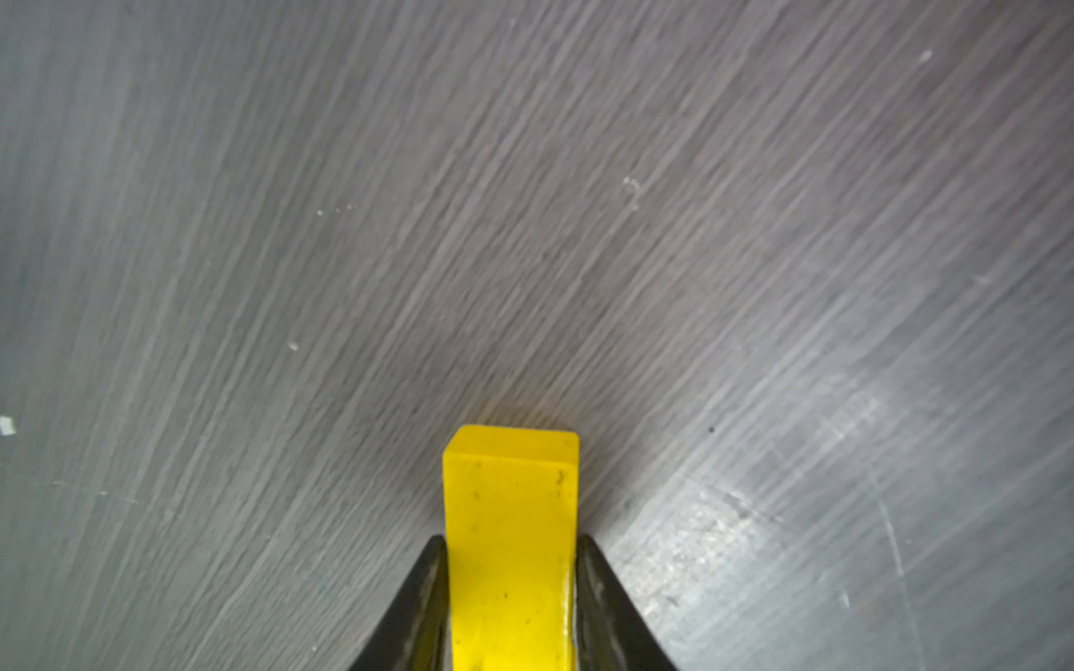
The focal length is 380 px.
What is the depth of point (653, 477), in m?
0.093
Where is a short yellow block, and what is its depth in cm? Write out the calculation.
Pixel: (509, 469)
Edges: (447, 548), (575, 548)
Span in the image = 575 - 447 = 128 px
Physical span ≈ 2.9 cm
Distance from the camera = focal length * physical span / span in the image = 380 * 2.9 / 128 = 8.6 cm
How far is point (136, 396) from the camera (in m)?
0.119
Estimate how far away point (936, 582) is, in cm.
8.6
